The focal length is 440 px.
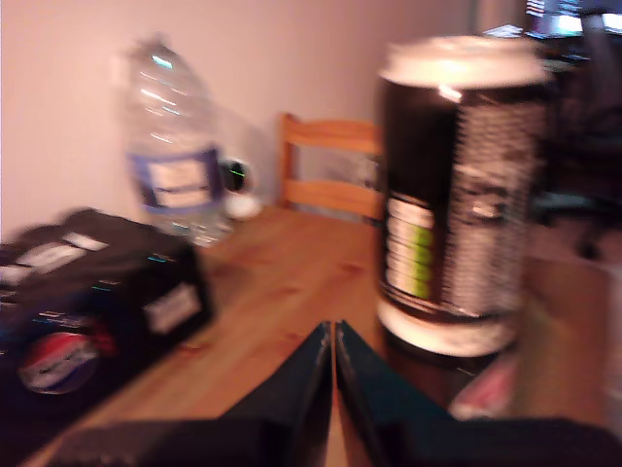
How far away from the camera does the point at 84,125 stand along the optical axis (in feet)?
2.221

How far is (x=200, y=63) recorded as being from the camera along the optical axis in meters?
0.845

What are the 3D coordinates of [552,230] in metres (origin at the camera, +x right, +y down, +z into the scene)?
(1.279, -0.048, 2.408)

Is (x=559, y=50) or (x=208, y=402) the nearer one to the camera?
(x=208, y=402)

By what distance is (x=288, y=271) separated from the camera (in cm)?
68.9

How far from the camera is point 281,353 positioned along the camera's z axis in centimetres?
52.3

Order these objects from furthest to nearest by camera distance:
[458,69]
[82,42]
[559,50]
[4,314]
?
[559,50] > [82,42] > [4,314] > [458,69]

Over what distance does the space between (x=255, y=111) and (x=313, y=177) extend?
324mm

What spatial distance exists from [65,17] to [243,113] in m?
0.401

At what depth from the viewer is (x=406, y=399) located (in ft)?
0.280

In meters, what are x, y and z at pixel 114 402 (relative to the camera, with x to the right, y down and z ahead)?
(-0.216, 0.174, 0.470)

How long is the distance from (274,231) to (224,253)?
0.110 metres

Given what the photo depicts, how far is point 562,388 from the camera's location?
45.4 centimetres

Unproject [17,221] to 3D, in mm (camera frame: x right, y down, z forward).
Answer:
(-425, -25, 626)

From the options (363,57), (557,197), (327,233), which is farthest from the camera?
(557,197)

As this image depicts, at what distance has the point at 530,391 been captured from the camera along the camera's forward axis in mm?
452

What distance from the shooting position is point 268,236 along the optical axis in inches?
31.62

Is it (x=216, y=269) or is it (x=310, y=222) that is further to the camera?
(x=310, y=222)

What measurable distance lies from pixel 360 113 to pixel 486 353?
1322 millimetres

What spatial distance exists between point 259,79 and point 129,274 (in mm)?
660

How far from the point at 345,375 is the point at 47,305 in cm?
42.4

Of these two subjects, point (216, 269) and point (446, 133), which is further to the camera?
point (216, 269)

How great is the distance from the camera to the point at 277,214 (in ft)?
2.930
